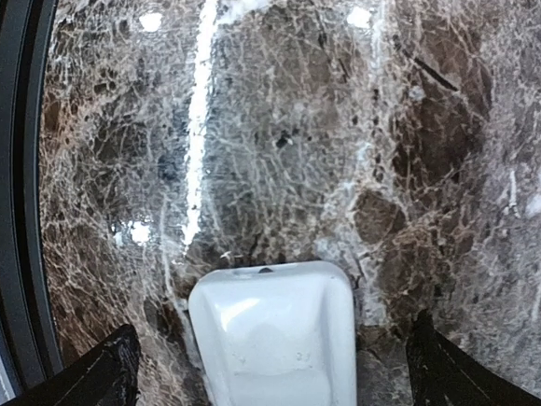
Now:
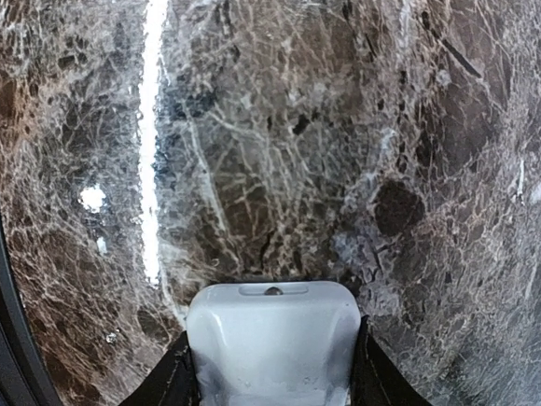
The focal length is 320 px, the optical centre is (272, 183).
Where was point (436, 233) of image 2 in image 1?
[419, 243]
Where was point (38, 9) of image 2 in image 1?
[80, 46]
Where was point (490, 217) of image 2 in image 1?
[480, 229]
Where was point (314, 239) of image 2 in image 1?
[297, 242]
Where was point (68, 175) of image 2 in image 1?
[96, 179]
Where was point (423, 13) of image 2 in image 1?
[394, 36]
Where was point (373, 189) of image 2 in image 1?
[351, 198]
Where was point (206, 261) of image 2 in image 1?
[203, 258]
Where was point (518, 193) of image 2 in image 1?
[510, 205]
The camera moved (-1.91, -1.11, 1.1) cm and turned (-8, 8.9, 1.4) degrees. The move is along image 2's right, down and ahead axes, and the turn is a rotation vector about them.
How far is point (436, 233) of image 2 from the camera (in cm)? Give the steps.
Match in image 1: (419, 243)
Lens distortion: too large to triangulate
Depth by eye ≈ 9.1 cm
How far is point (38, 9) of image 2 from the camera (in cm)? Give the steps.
Match in image 1: (80, 46)
Lens distortion: too large to triangulate
Depth by eye ≈ 6.7 cm
